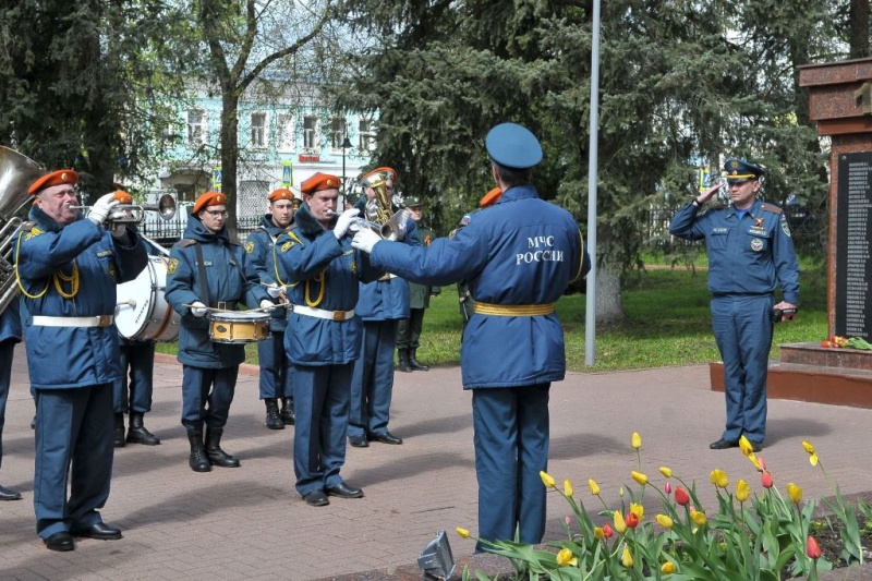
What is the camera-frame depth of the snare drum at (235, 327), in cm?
831.2
